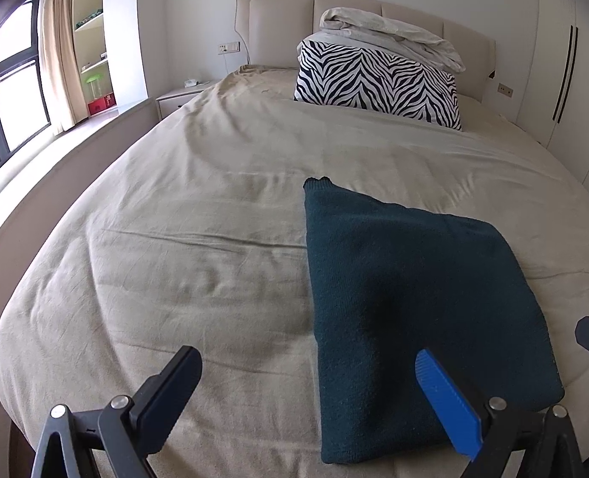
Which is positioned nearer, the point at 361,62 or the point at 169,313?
the point at 169,313

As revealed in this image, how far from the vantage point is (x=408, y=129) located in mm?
622

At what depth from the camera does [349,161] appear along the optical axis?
0.441 metres

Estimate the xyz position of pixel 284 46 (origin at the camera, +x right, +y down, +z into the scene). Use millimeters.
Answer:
(-87, -1306, 1393)

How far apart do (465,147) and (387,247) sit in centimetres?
58.2

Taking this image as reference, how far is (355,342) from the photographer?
0.167m

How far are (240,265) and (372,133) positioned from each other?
473mm

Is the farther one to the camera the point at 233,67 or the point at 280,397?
the point at 233,67

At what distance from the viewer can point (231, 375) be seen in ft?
0.605

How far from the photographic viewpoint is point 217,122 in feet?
1.985

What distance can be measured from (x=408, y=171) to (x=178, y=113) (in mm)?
723

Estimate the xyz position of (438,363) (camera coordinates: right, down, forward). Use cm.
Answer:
(5.6, 4.7, 8.2)

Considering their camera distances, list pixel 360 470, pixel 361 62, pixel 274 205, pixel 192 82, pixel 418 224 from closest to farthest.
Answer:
pixel 360 470, pixel 418 224, pixel 274 205, pixel 361 62, pixel 192 82

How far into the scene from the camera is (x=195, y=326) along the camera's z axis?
0.708 ft

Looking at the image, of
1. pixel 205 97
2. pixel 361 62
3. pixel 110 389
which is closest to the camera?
pixel 110 389

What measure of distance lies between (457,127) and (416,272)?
0.803 metres

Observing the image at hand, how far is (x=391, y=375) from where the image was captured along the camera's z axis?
5.93 inches

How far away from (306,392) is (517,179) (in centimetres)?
69.5

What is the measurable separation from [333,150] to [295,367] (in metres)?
0.397

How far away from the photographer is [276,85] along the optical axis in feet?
3.374

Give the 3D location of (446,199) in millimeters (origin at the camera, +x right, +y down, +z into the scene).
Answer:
(248, -72, 373)

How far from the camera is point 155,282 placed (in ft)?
0.814
